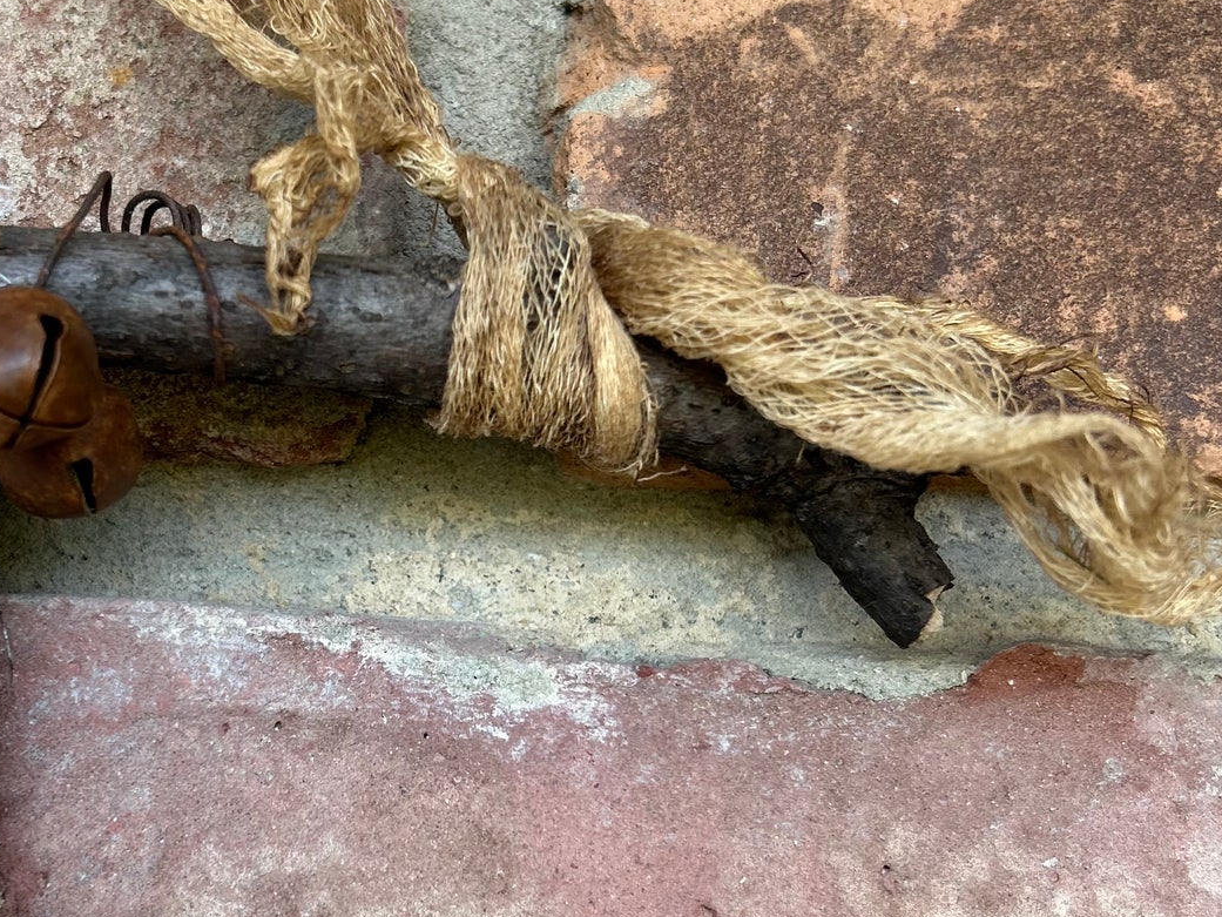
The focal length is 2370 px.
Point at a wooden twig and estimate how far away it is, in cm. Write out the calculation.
Position in the image: (413, 369)
Edge pixels: (6, 234), (950, 573)
Apparent span = sqrt((950 - 6)^2 + (573 - 234)^2) = 1003 px
Actual span ≈ 8.2 cm
Distance from the camera = focal length * actual span / apparent span = 2370 * 8.2 / 1003 = 19.4 cm
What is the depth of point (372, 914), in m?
0.199
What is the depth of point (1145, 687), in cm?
20.9
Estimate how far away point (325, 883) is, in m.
0.200
